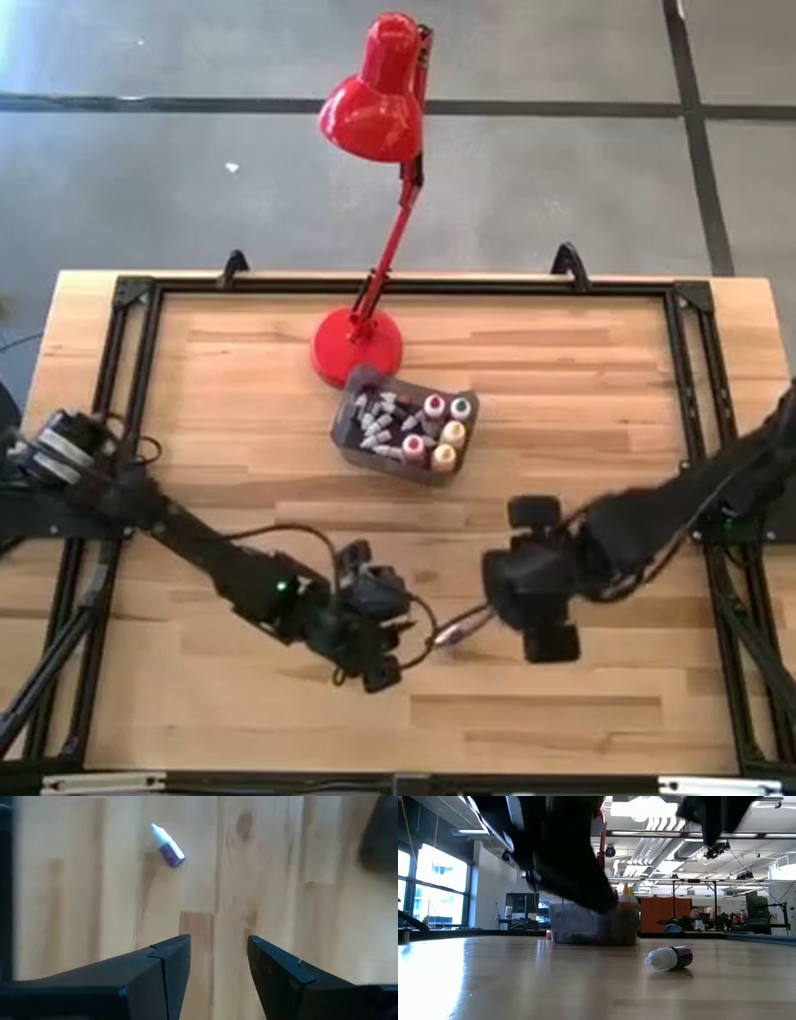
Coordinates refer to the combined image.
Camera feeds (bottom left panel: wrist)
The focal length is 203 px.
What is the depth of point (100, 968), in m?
0.06
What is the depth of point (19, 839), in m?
0.22
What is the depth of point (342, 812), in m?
0.24
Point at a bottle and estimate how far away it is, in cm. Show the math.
Pixel: (168, 844)
Edge pixels: (151, 825), (179, 864)
Size in the image = sqrt((179 - 151)^2 + (864 - 825)^2) = 48 px
Physical size ≈ 5.2 cm
Depth = focal length * physical size / size in the image = 203 * 5.2 / 48 = 22.0 cm
